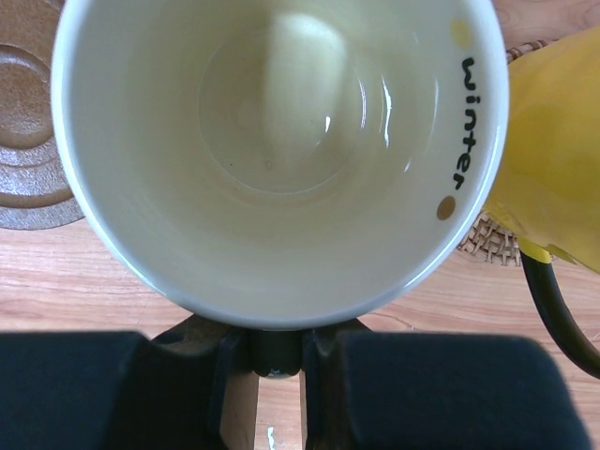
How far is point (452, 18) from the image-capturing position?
0.07 m

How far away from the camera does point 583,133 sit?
0.10m

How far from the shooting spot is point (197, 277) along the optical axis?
3.25 inches

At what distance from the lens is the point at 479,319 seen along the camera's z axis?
0.657 ft

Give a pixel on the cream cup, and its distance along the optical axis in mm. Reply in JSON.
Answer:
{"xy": [282, 141], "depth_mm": 139}

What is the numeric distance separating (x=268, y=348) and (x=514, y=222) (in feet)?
0.36

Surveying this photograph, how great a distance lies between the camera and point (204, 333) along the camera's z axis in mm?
77

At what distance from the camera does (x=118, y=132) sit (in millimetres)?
80

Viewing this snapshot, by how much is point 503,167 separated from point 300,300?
9.6 centimetres

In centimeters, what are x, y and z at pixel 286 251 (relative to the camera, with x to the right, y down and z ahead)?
(-0.3, 0.8, 10.3)

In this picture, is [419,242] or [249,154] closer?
[419,242]

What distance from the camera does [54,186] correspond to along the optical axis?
0.513ft

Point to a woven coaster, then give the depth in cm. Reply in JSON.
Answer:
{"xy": [492, 239], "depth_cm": 18.3}

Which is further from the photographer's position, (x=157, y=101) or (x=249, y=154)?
(x=249, y=154)

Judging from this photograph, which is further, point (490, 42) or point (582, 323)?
point (582, 323)

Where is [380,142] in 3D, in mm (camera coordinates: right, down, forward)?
(27, -26, 118)

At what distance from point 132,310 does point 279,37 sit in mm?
146

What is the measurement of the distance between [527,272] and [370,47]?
0.397 feet

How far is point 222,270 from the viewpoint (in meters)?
0.09
